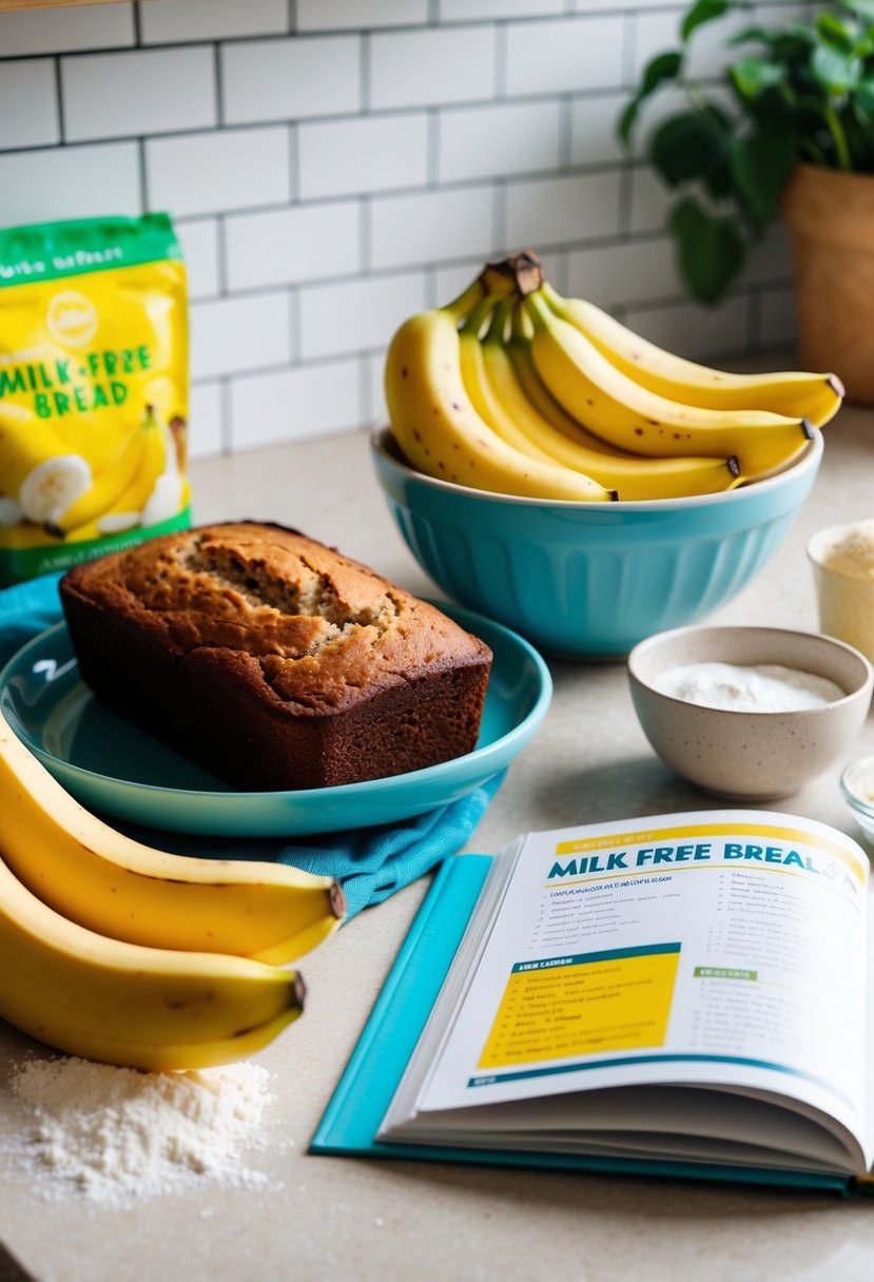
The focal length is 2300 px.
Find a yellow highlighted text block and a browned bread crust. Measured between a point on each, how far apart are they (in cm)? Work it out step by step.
Yellow highlighted text block: at (582, 1010), depth ≈ 87.9 cm
Browned bread crust: at (275, 657), depth ≈ 101.5 cm
Difference across the image ≈ 18.4 cm
Depth difference = 101.5 - 87.9 = 13.6 cm
Total distance = sqrt(difference across the image^2 + depth difference^2) = sqrt(18.4^2 + 13.6^2) = 22.9 cm
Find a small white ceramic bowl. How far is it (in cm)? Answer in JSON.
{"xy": [749, 735], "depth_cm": 102.5}
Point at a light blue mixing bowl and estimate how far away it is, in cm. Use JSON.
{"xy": [593, 551], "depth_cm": 111.8}
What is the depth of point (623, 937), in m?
0.92
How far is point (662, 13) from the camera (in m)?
1.53
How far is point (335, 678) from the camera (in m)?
1.00
